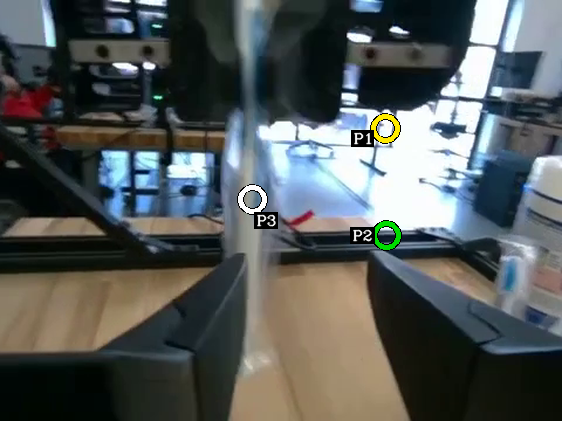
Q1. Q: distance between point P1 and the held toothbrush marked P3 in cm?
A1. Approximately 480.1 centimeters

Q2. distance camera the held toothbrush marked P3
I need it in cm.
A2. Approximately 14.5 centimeters

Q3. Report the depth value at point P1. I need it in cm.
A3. Approximately 465.8 centimeters

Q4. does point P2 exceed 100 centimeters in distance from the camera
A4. No

